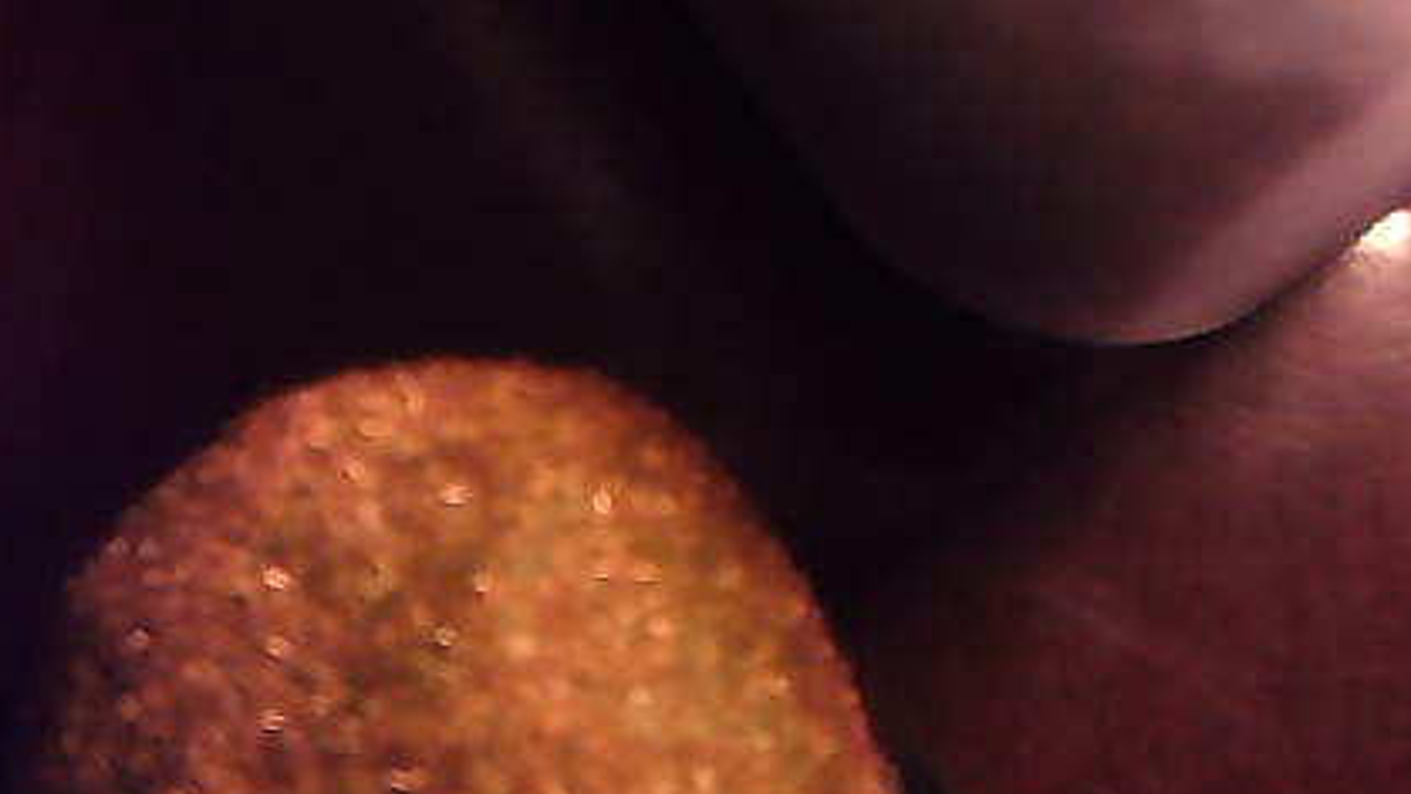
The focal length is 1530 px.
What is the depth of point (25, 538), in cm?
13.1
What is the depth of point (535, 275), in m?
0.144
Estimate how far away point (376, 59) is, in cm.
15.2
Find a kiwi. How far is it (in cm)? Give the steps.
Location: (447, 690)
Edges: (48, 679), (848, 679)
Apparent size = 848 - 48 = 800 px
Actual size ≈ 4.4 cm
Depth = focal length × actual size / apparent size = 1530 × 4.4 / 800 = 8.4 cm
